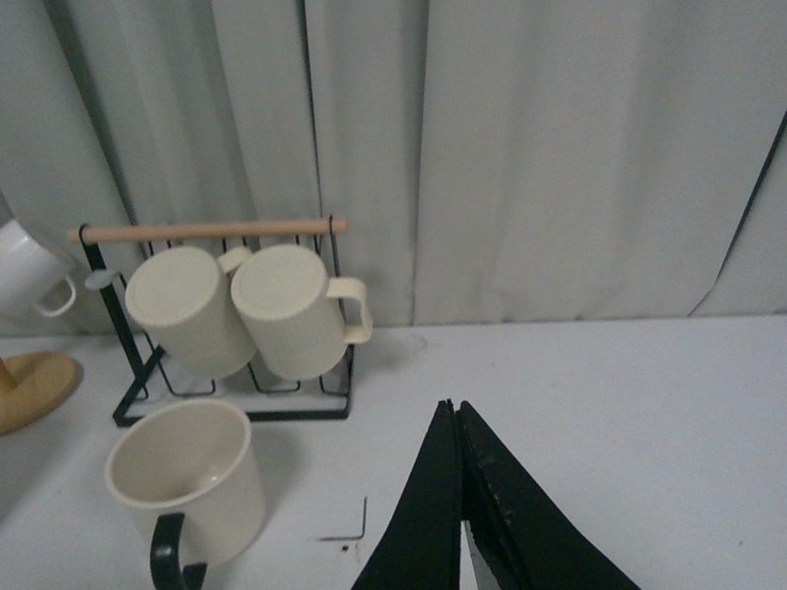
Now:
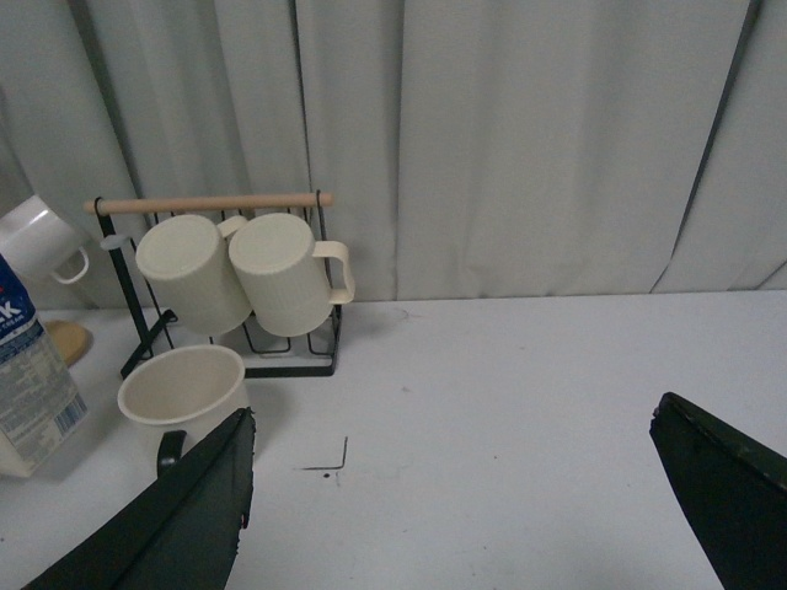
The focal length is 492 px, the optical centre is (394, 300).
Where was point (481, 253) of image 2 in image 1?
[508, 277]
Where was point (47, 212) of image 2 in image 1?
[27, 239]
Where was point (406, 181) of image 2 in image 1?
[428, 201]
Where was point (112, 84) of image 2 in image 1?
[96, 95]
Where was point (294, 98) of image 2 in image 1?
[303, 111]
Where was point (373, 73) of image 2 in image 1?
[393, 82]
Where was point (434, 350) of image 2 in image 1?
[458, 387]
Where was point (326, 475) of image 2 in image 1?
[344, 547]
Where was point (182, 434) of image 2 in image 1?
[180, 517]
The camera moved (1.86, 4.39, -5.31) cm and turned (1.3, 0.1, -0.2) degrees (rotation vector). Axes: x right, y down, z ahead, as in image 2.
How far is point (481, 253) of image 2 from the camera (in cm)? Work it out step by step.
Match in image 1: (508, 277)
Lens distortion: small
Corrected for the turn = (508, 277) rotated by (-1.3, -0.1, 0.2) degrees = (507, 289)
Parallax in y = 289 − 253 = 36 px
Pixels from centre = 289 − 300 = -11 px
Depth = (focal length × move down − pixels from centre × move ahead) / parallax = (492 × 4.39 − (-11) × (-5.31)) / 36 = (2159.88 − 58.41) / 36 = 2101.47 / 36 = 58.4 cm
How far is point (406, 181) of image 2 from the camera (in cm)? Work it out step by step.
Match in image 1: (428, 201)
Lens distortion: small
Corrected for the turn = (428, 201) rotated by (-1.3, -0.1, 0.2) degrees = (427, 213)
Parallax in y = 213 − 181 = 32 px
Pixels from centre = 213 − 300 = -87 px
Depth = (focal length × move down − pixels from centre × move ahead) / parallax = (492 × 4.39 − (-87) × (-5.31)) / 32 = (2159.88 − 461.97) / 32 = 1697.91 / 32 = 53.1 cm
